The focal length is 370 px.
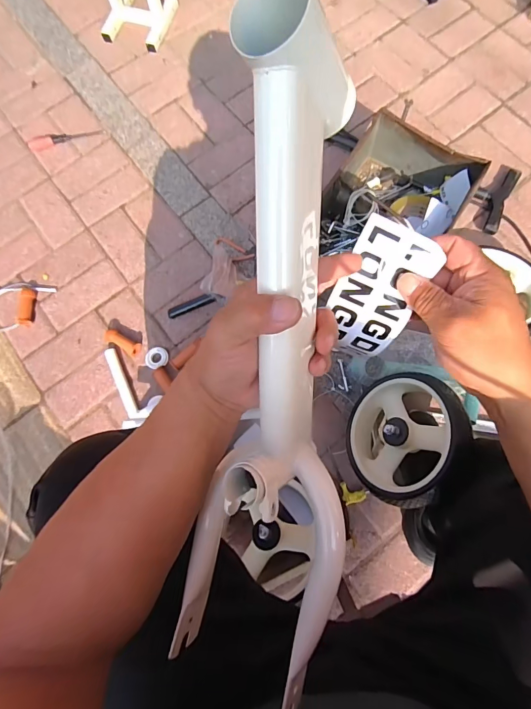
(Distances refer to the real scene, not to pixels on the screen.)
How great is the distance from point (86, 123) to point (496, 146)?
3.610 ft

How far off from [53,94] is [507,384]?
4.255 ft

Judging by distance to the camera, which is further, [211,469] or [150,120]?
[150,120]

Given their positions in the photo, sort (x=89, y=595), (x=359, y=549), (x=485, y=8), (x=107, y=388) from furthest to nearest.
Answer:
(x=485, y=8)
(x=107, y=388)
(x=359, y=549)
(x=89, y=595)

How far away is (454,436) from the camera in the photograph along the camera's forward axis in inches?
24.27

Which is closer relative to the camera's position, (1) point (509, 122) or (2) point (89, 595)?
(2) point (89, 595)

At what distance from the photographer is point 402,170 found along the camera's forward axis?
888 mm

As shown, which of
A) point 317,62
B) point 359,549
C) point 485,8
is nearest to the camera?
point 317,62

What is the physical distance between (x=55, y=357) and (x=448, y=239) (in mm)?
867

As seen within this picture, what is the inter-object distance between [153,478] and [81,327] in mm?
718

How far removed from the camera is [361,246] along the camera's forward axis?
29.3 centimetres

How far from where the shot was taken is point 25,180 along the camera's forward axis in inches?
37.40

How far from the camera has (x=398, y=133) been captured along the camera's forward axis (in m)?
0.80

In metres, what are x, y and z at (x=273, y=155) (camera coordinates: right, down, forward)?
(0.005, -0.118, 0.210)

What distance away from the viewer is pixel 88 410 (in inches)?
33.76

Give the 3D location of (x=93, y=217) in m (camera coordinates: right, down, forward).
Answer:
(-0.430, -0.348, 0.941)

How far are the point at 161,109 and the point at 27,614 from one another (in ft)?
3.64

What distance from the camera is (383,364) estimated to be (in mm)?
759

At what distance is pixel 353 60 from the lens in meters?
0.97

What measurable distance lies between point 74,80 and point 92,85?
2.16 inches

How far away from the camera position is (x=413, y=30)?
38.24 inches

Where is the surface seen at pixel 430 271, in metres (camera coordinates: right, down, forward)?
(0.137, -0.069, 0.295)
